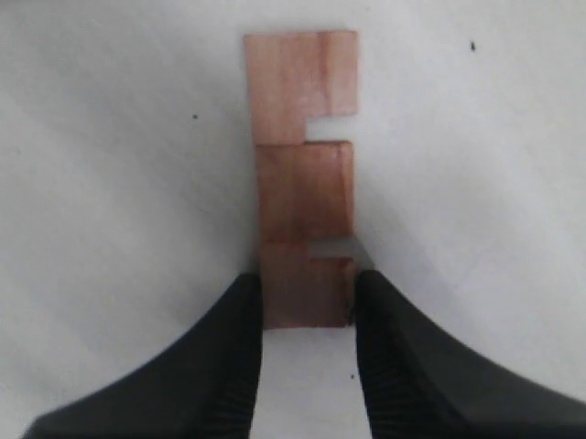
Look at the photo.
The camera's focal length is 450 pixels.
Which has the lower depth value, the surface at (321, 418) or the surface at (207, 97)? surface at (207, 97)
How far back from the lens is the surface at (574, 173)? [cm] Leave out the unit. 12.2
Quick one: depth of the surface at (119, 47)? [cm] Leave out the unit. 10.4
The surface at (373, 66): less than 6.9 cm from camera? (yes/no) No
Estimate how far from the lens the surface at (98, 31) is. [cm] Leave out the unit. 10.3
